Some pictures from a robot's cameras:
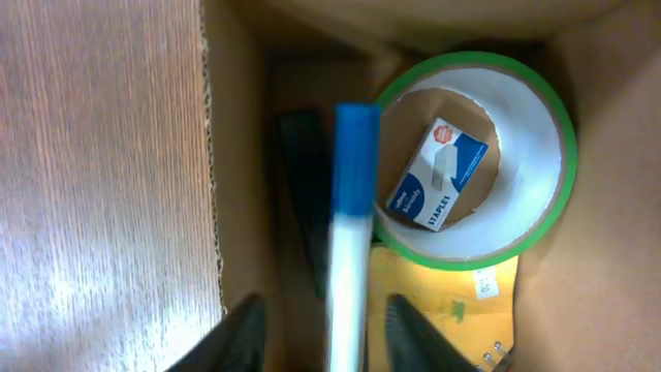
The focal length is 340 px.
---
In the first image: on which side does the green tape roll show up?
right
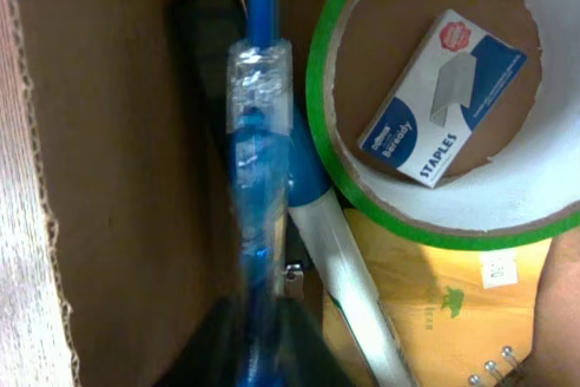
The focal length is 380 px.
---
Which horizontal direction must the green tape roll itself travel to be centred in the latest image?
left
